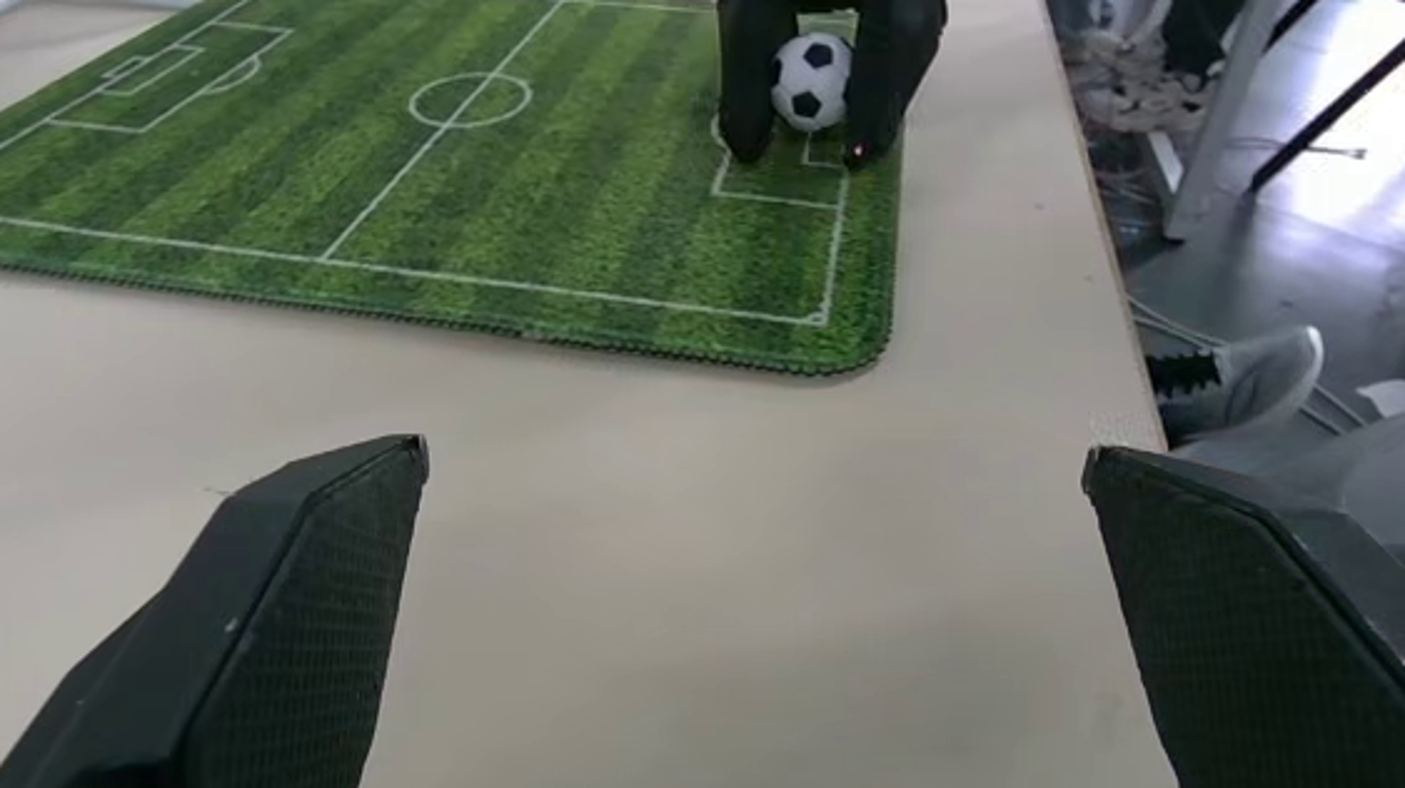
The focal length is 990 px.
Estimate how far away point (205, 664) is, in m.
0.062
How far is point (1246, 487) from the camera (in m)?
0.080
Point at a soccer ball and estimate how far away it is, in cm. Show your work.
Position in the image: (814, 63)
Opposite edges: (803, 130), (816, 33)
Span in the image = √((816 - 803)² + (130 - 33)²) = 98 px
Actual span ≈ 2.1 cm
Distance from the camera = focal length · actual span / span in the image = 990 · 2.1 / 98 = 21.2 cm
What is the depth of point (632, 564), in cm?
14.4
